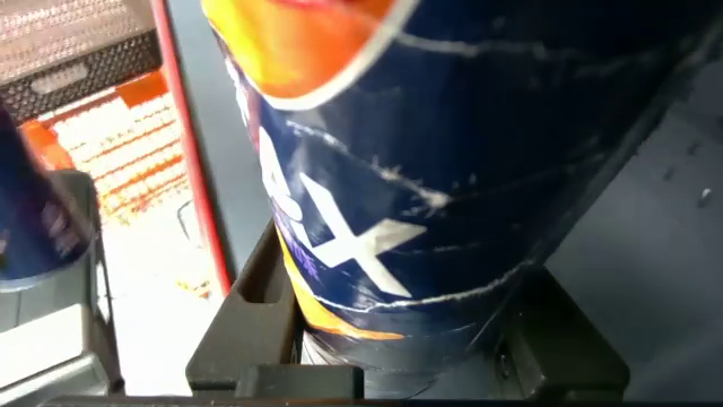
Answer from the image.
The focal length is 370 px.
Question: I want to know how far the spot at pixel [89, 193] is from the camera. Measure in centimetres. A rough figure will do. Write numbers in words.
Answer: forty-five centimetres

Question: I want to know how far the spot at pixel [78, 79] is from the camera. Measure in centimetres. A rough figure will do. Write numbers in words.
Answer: fifty-six centimetres

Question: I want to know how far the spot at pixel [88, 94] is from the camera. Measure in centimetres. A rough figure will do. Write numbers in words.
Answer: fifty-eight centimetres

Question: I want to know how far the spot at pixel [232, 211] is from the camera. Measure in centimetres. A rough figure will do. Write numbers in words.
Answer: twenty-eight centimetres

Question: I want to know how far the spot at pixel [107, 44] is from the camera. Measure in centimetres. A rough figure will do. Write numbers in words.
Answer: fifty-five centimetres

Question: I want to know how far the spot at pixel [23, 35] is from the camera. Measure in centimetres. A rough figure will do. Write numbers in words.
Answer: seventy-three centimetres

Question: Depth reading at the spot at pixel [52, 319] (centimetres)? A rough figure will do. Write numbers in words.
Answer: thirty-five centimetres

